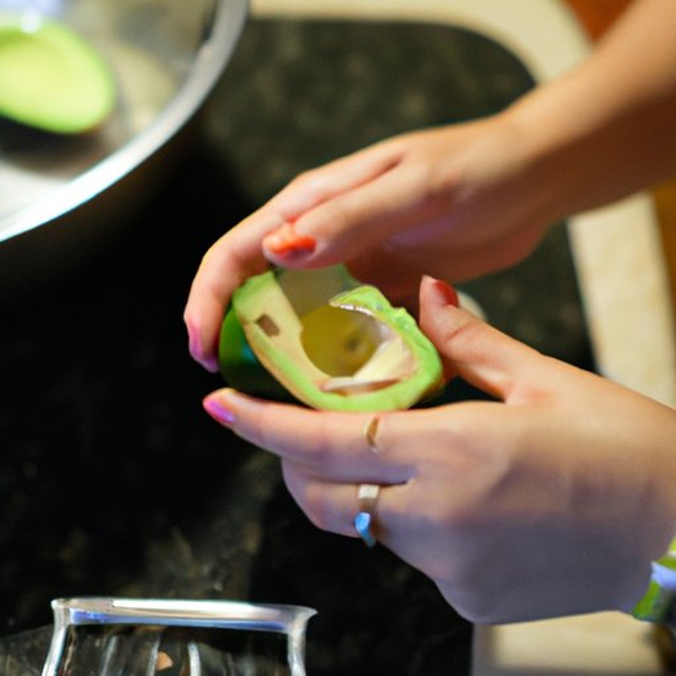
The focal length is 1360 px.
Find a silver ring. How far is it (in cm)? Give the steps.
Location: (366, 511)
Edges: (366, 544), (367, 483)
Apparent size = √((367 - 366)² + (544 - 483)²) = 61 px
Real size ≈ 2.1 cm
Distance = focal length × real size / apparent size = 1360 × 2.1 / 61 = 46.8 cm
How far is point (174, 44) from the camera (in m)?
0.642
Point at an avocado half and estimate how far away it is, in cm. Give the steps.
Location: (325, 342)
Edges: (225, 321), (441, 371)
Apparent size = √((441 - 225)² + (371 - 321)²) = 222 px
Real size ≈ 7.5 cm
Distance = focal length × real size / apparent size = 1360 × 7.5 / 222 = 45.9 cm
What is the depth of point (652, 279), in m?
0.633
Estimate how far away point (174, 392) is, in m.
0.558
